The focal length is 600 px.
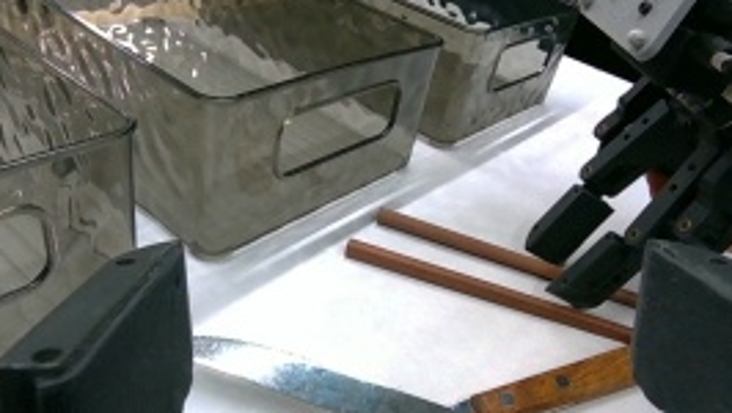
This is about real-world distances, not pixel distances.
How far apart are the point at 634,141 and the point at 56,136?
24.1 cm

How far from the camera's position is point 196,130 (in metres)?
0.221

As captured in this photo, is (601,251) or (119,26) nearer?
(601,251)

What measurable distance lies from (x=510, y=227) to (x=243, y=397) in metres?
0.178

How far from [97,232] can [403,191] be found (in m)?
0.175

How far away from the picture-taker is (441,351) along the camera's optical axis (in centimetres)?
23.8

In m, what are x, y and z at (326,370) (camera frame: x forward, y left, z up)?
(0.201, 0.014, -0.056)

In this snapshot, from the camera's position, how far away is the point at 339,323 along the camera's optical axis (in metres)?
0.240

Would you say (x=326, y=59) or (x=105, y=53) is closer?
(x=105, y=53)

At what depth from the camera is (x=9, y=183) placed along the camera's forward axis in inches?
6.36

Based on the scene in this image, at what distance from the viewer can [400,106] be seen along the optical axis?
30.9 centimetres

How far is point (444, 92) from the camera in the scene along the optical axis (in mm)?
368

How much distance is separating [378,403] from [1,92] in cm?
20.0

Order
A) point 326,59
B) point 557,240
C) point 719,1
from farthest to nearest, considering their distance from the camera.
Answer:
point 326,59 > point 557,240 > point 719,1

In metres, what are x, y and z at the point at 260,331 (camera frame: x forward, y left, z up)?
(0.229, 0.041, -0.048)

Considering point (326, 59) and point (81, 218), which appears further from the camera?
point (326, 59)

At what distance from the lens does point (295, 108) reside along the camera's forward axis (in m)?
0.246

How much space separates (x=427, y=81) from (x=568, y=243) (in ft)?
0.360

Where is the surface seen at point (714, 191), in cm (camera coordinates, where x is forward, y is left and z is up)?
(21.5, -12.6, 0.5)

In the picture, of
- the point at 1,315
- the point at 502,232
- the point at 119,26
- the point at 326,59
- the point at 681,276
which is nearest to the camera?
the point at 681,276

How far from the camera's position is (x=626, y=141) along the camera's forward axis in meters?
0.271

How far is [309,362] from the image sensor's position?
0.202 metres

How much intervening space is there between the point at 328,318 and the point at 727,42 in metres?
0.176
